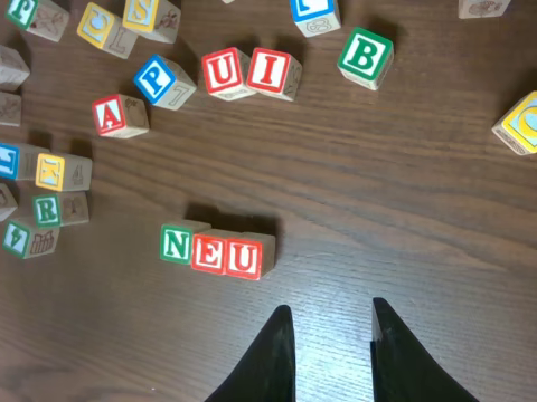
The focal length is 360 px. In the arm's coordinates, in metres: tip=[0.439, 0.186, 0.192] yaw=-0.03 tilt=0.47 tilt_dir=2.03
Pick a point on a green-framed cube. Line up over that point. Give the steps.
Green-framed cube: at (367, 54)
Where the gripper would land: (380, 239)
Error right in the image ≈ -0.007 m
Error up in the image ≈ 0.133 m
Image right, in the arm's axes = (cos(yaw), sin(yaw)) = (cos(-0.03), sin(-0.03)) = (1.000, -0.030)
Image up, in the arm's axes = (-sin(yaw), cos(yaw)) = (0.030, 1.000)
Move = error right × image right + error up × image up = -0.007 × (1.000, -0.030) + 0.133 × (0.030, 1.000) = (-0.003, 0.133) m
Goal = tip + move = (0.439, 0.186) + (-0.003, 0.133) = (0.436, 0.319) m
Distance to move = √((-0.003)² + 0.133²) = 0.133 m
Lined up before moving (within 0.02 m)? 0.133 ≥ 0.02, so no
